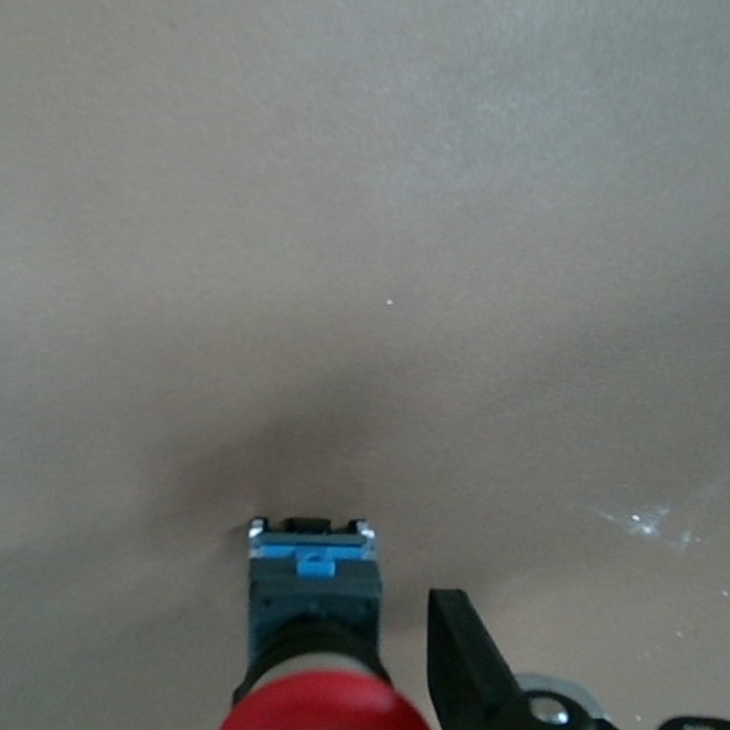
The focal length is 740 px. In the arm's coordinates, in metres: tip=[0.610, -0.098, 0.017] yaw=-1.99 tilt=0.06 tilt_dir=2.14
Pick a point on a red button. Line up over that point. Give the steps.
Red button: pixel (316, 723)
Spot straight below the gripper: (224, 553)
Offset right in the picture ≈ 0.020 m
Offset up in the picture ≈ 0.006 m (as if seen from straight overhead; perspective puts the point's pixel below the landing spot)
Picture right, in the arm's axes = (cos(yaw), sin(yaw)) = (cos(-1.99), sin(-1.99)) = (-0.407, -0.913)
Picture up, in the arm's axes = (-sin(yaw), cos(yaw)) = (0.913, -0.407)
Move = offset right × picture right + offset up × picture up = 0.020 × (-0.407, -0.913) + 0.006 × (0.913, -0.407) = (-0.003, -0.021) m
Goal = tip + move = (0.610, -0.098) + (-0.003, -0.021) = (0.607, -0.119) m
Distance to move = √((-0.003)² + (-0.021)²) = 0.021 m
Lined up before the move (within 0.02 m)? 0.021 ≥ 0.02, so no
